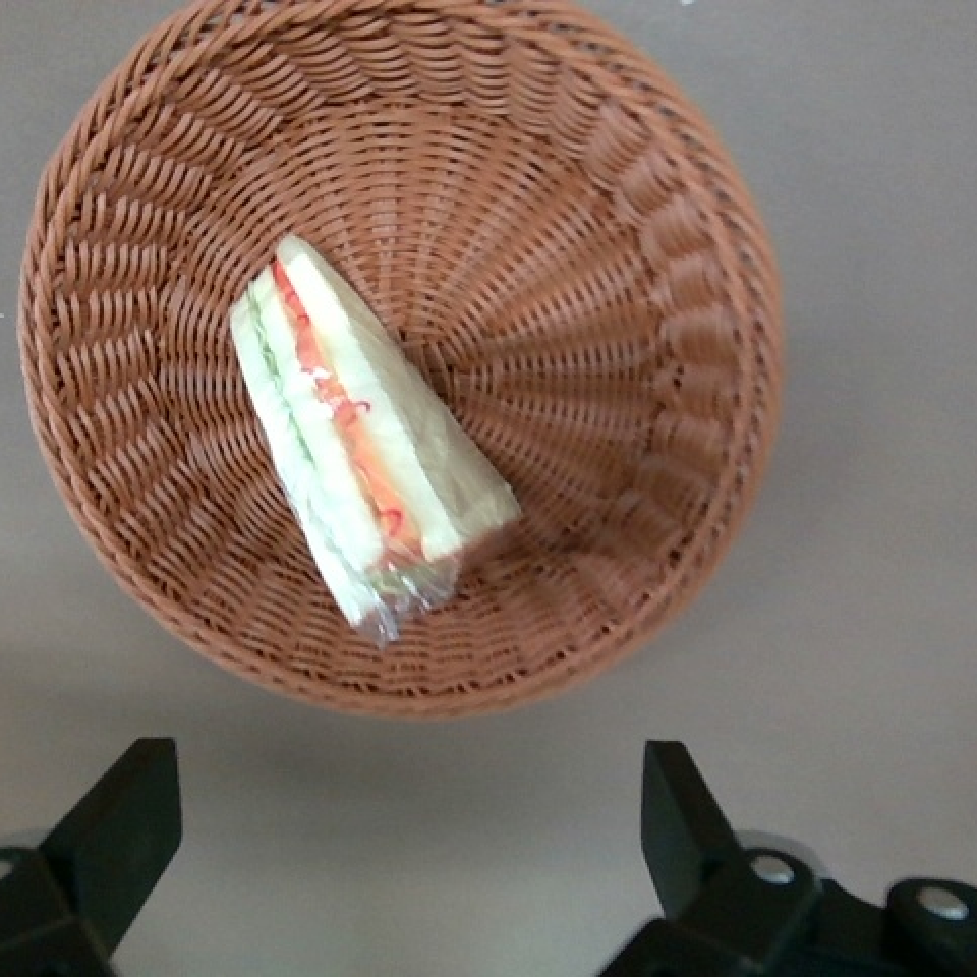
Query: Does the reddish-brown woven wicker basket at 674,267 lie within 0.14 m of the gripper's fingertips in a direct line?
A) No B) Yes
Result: A
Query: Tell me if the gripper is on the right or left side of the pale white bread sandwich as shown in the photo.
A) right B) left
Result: A
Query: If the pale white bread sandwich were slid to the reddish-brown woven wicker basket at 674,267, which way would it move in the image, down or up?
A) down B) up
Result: B
